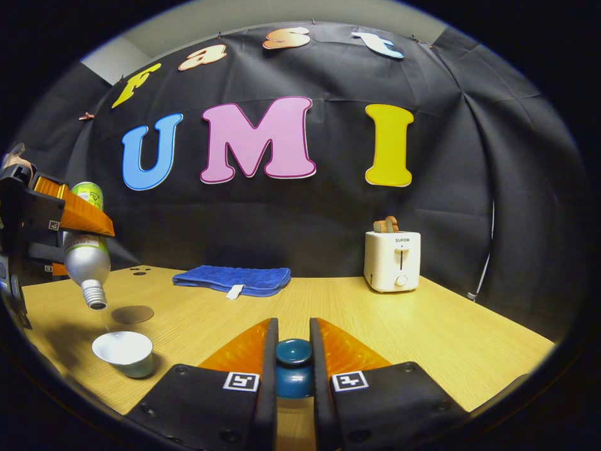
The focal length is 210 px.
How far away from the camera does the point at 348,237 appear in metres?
0.662

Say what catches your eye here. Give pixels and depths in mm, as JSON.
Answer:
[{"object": "dark blue teacup lid", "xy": [293, 372], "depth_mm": 81}]

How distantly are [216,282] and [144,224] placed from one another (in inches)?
18.94

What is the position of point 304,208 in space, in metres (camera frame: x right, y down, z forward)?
(0.014, -0.062, 0.650)

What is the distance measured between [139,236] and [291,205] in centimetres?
70.4

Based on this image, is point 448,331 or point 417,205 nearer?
point 448,331

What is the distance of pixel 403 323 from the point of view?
298mm

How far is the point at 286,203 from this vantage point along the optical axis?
650 millimetres

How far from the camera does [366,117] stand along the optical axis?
561 millimetres

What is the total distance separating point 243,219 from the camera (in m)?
0.670

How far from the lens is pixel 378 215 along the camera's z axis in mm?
639

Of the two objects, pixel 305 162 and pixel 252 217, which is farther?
pixel 252 217

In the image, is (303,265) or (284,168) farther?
(303,265)

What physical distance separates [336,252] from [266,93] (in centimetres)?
68.3

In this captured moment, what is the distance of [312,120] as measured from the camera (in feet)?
1.903

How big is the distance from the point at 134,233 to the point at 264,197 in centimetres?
65.3

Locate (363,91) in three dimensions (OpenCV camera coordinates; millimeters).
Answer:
(224, -532, 537)

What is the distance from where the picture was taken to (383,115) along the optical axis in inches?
21.47
